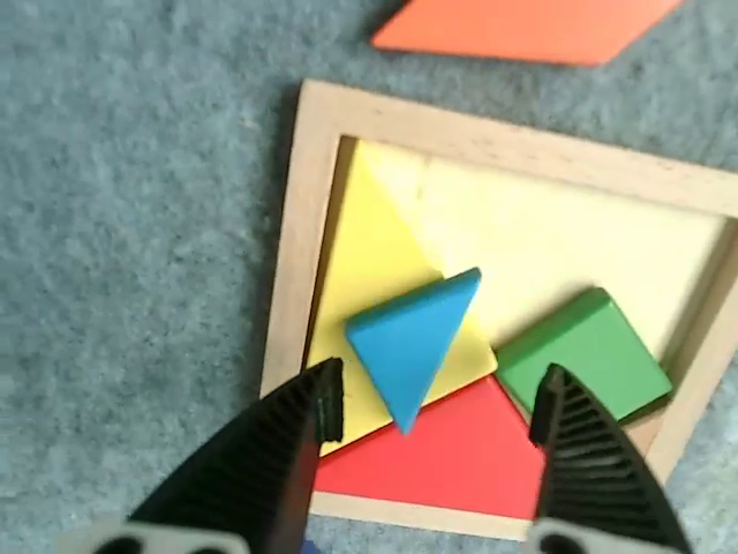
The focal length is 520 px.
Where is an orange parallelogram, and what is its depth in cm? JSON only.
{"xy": [529, 29], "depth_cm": 10.3}
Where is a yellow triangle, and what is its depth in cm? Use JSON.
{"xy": [375, 271], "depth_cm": 12.4}
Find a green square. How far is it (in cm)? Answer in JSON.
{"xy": [586, 352], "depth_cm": 13.2}
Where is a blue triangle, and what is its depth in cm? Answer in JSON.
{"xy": [414, 336], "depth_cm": 11.8}
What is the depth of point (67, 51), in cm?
11.1
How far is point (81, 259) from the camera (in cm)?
13.0
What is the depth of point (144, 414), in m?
0.149
